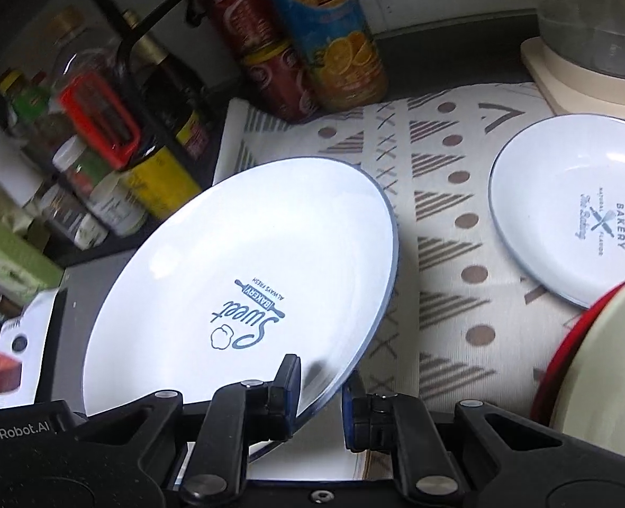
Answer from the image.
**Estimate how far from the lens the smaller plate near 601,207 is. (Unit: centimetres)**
22.4 centimetres

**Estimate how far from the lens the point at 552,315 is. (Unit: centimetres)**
20.5 centimetres

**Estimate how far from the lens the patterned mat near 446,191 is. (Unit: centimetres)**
29.1 centimetres

